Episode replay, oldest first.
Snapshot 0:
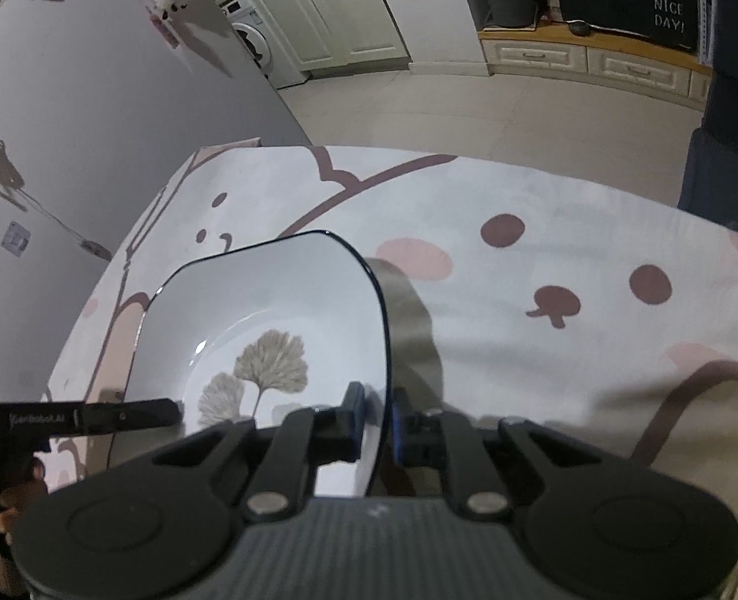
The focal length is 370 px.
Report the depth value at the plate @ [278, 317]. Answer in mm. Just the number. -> 207
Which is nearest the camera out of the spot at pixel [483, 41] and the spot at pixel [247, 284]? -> spot at pixel [247, 284]
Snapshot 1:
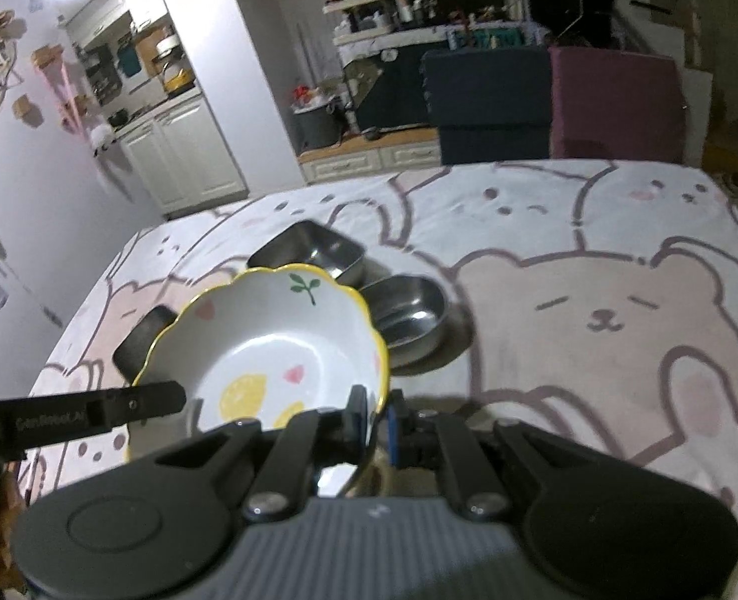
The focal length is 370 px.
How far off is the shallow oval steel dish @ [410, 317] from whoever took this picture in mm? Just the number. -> 356
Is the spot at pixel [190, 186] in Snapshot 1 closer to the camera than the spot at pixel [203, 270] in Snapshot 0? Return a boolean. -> false
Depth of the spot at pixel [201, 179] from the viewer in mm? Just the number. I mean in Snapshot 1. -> 2356
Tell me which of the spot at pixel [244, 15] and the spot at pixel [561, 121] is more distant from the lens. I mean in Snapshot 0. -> spot at pixel [244, 15]
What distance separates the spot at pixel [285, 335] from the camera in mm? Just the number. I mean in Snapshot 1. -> 198
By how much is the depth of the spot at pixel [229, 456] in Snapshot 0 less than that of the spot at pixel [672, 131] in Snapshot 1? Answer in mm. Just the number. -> 1249
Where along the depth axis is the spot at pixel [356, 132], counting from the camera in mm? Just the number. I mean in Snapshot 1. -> 2112
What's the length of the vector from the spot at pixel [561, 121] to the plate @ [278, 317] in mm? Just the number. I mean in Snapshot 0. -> 1509
